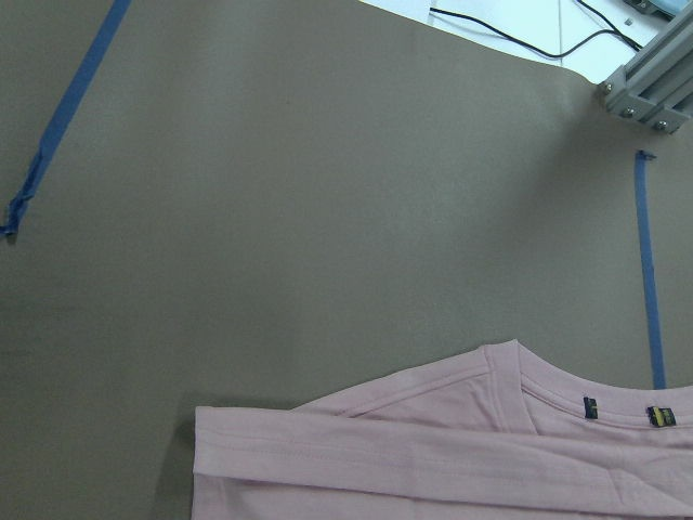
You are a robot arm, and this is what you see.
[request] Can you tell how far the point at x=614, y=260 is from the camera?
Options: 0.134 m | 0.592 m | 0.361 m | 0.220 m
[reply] 0.361 m
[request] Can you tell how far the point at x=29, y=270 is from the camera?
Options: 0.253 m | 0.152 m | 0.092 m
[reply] 0.253 m
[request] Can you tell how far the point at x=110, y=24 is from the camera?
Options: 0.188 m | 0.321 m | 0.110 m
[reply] 0.321 m
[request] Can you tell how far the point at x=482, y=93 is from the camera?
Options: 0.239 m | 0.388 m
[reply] 0.388 m
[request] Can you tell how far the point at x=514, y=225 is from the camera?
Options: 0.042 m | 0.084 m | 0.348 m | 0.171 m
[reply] 0.348 m
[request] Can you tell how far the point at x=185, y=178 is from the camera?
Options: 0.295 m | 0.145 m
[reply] 0.295 m
